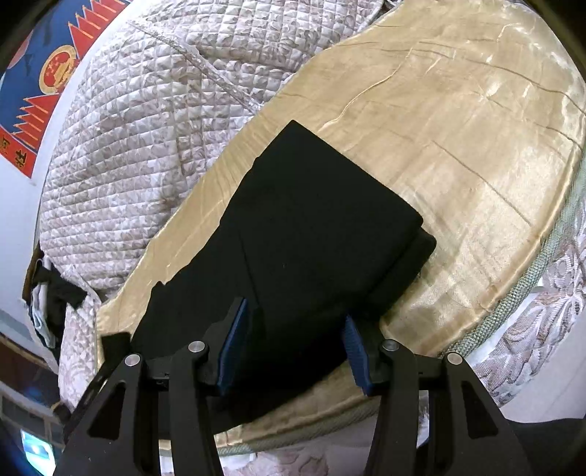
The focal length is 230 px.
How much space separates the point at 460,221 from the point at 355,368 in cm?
8.7

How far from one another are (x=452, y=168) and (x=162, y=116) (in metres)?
0.505

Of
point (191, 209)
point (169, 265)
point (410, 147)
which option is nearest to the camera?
point (410, 147)

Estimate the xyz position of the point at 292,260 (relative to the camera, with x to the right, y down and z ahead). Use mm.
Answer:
(1, 9, 139)

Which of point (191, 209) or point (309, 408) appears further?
point (191, 209)

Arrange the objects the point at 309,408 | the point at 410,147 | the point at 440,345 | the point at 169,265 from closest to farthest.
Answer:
the point at 440,345
the point at 309,408
the point at 410,147
the point at 169,265

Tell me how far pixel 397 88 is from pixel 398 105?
37mm

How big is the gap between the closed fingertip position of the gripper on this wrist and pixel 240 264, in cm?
6.8

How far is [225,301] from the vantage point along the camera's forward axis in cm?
17.3

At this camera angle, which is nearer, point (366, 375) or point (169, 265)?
point (366, 375)

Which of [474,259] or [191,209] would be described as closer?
[474,259]

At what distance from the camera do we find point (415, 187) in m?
0.115

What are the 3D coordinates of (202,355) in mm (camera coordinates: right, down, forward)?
(-33, 41, 71)

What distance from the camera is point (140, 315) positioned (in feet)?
1.182

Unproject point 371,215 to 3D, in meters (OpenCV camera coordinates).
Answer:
(0.042, -0.016, 0.113)

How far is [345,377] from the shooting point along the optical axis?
10.5cm

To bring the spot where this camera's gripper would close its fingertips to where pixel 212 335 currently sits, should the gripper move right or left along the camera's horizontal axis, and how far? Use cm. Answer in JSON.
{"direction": "left", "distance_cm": 3.5}

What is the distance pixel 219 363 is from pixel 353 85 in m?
0.301

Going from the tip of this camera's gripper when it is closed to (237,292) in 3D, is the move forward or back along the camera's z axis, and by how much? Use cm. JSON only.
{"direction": "forward", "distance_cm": 3.5}

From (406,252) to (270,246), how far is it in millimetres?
94

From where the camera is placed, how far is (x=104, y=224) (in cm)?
47.3

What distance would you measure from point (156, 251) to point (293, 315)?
43.9 cm

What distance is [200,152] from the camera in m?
0.467

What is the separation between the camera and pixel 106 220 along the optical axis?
1.550 ft

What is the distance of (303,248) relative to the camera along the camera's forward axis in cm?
13.7

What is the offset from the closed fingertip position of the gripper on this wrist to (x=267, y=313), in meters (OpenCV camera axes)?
(-0.016, 0.005, 0.003)

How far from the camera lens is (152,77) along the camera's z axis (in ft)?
0.982
